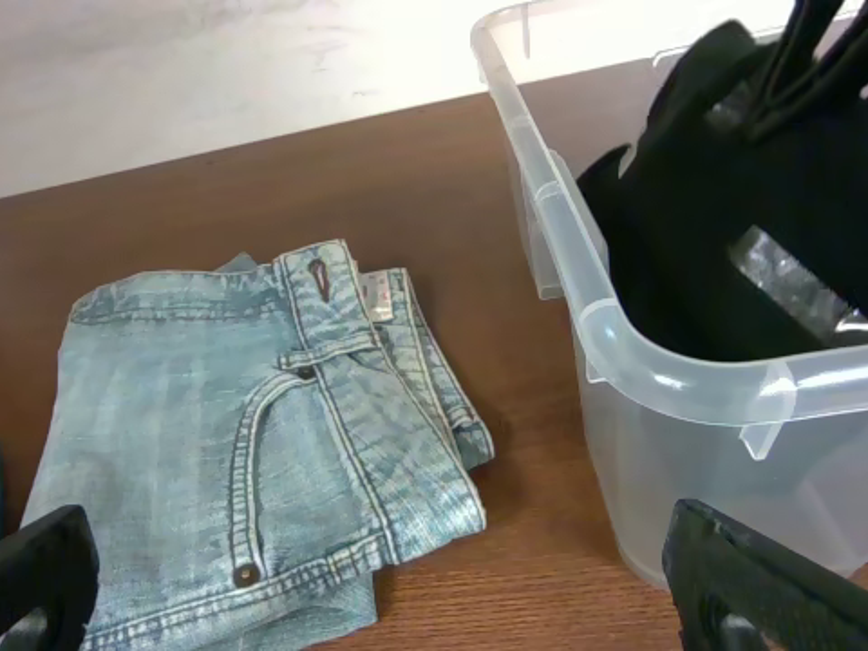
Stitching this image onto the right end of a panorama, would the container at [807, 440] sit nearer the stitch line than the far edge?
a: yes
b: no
b

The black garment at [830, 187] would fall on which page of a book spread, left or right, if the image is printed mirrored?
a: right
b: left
b

